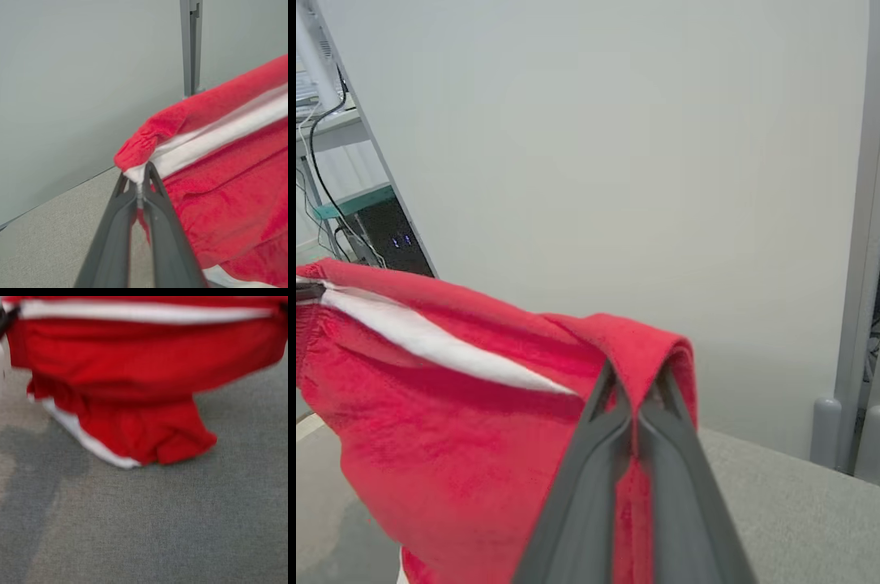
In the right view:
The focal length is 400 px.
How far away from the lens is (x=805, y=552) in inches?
10.56

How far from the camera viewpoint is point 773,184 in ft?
1.600

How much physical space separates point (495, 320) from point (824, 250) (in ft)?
1.475

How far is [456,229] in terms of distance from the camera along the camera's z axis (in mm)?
997

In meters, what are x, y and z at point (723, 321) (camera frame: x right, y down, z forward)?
(0.216, 0.047, 0.623)

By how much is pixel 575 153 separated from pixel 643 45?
0.637ft

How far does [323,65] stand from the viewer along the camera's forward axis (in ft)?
3.703

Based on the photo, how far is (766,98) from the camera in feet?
1.489

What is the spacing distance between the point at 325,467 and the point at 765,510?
0.486 metres

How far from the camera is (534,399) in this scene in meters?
0.190

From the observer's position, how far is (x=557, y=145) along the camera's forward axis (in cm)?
68.3

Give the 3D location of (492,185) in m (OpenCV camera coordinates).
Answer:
(-0.189, -0.209, 0.838)

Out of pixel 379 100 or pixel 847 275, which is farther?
pixel 379 100

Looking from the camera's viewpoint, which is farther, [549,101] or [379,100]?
[379,100]

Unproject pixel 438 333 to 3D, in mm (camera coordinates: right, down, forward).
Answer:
(-77, 22, 217)

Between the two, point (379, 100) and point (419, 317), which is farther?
point (379, 100)

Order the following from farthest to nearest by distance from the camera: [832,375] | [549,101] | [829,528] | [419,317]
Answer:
[549,101] → [832,375] → [829,528] → [419,317]

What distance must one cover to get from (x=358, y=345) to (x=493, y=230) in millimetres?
663

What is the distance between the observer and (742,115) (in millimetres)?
479

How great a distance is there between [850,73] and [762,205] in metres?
0.164

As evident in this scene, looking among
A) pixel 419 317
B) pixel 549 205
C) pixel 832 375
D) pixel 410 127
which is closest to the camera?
pixel 419 317

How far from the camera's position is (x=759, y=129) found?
472 millimetres

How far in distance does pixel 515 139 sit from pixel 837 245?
0.548 metres
